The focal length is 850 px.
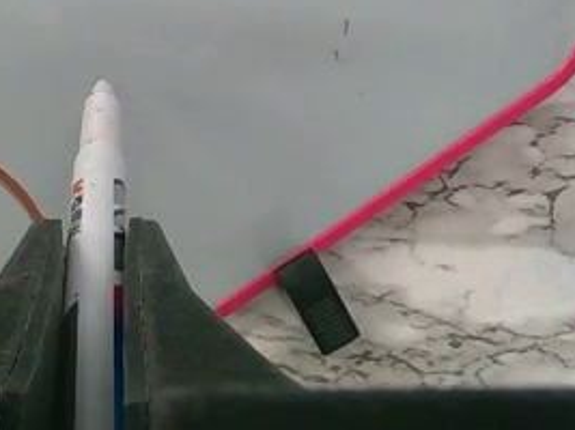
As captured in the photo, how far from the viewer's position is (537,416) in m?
0.037

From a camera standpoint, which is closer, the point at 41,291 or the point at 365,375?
the point at 41,291

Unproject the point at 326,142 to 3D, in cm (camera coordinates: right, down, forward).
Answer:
(1.0, -2.0, 24.0)

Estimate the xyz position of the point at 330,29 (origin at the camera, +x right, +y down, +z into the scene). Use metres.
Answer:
(0.011, -0.048, 0.219)

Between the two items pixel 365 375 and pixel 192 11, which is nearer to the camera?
pixel 192 11

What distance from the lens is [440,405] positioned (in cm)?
3.7

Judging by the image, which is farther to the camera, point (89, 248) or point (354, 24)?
point (354, 24)

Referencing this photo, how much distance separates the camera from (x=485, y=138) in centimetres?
26.7

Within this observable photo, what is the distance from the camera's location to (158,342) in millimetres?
90

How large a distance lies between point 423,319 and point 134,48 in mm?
130

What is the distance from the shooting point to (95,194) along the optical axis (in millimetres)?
144

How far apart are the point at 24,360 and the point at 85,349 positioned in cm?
1.8

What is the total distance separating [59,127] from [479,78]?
121mm

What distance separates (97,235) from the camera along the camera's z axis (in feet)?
0.433

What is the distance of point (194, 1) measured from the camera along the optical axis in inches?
7.76

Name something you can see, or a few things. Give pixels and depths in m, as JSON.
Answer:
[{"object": "white marker", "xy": [100, 151], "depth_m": 0.156}]

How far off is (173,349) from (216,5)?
128 mm

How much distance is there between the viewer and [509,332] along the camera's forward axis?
10.66 inches
